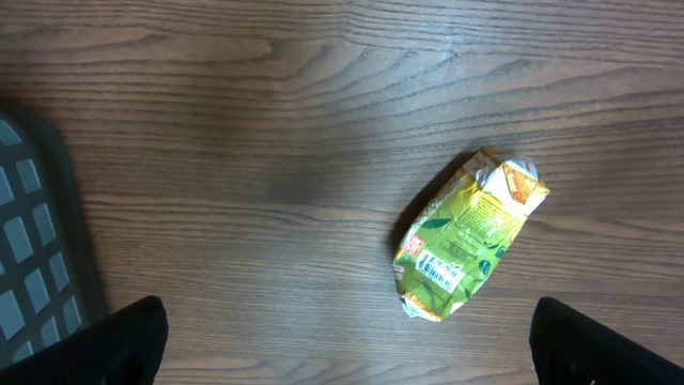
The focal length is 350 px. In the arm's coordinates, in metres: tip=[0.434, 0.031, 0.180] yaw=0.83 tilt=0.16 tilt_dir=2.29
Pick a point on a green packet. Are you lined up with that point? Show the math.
Green packet: pixel (460, 236)
Spot straight below the gripper: (338, 165)
Offset right in the picture ≈ 0.087 m
Offset up in the picture ≈ -0.041 m
Picture right, in the arm's axes = (cos(yaw), sin(yaw)) = (cos(0.83), sin(0.83)) = (0.675, 0.738)
Picture up, in the arm's axes = (-sin(yaw), cos(yaw)) = (-0.738, 0.675)
Move = offset right · picture right + offset up · picture up = 0.087 · (0.675, 0.738) + (-0.041) · (-0.738, 0.675) = (0.089, 0.037) m
New position = tip + move = (0.434, 0.031) + (0.089, 0.037) = (0.523, 0.068) m
Length of the move = √(0.089² + 0.037²) = 0.096 m
Lined up (within 0.02 m)? 0.096 ≥ 0.02, so no
